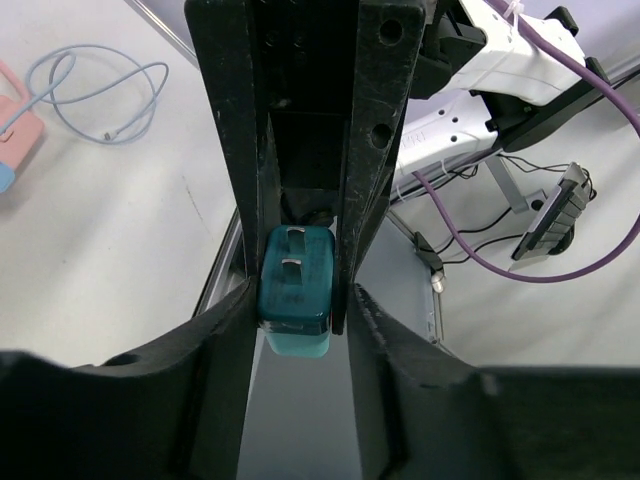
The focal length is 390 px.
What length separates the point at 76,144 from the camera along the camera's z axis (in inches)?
16.52

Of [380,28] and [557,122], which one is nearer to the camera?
[380,28]

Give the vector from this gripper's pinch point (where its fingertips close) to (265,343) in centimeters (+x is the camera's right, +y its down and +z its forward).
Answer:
(-6.2, 11.1, 35.1)

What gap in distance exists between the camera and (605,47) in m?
0.658

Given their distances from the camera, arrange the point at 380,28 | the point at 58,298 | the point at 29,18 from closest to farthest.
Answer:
the point at 380,28
the point at 58,298
the point at 29,18

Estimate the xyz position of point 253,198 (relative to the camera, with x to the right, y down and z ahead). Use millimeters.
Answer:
(-24, -16, 144)

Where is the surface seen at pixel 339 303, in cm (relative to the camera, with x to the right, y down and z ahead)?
(0.8, 2.3, 14.8)

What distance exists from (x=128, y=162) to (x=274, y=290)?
0.398m

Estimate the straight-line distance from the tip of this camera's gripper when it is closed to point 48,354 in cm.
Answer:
29.1

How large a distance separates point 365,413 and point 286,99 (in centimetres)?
12.0

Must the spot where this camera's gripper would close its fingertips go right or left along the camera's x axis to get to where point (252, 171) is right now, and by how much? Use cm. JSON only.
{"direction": "left", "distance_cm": 1.8}

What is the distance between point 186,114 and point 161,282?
10.58 inches

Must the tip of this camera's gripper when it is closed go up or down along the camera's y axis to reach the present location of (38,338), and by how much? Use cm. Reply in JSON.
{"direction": "down", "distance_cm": 6.2}

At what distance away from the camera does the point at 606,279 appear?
1126 millimetres

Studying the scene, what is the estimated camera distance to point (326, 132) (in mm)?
167

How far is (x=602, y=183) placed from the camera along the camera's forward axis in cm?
86.1

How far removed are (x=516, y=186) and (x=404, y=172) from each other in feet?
1.459

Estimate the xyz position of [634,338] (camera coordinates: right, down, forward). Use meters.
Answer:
(1.041, 0.316, 1.275)

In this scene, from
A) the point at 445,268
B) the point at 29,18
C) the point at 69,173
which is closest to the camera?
the point at 69,173

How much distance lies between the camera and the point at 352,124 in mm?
135

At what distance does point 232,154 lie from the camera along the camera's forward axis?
5.59 inches

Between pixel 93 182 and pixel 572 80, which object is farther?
pixel 93 182

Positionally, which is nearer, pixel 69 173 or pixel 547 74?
pixel 547 74

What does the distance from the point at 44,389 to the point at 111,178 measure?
45.6 centimetres

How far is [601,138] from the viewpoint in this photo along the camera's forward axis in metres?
0.792

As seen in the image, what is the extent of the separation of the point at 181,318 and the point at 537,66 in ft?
1.395

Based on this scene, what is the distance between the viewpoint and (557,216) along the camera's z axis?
23.29 inches
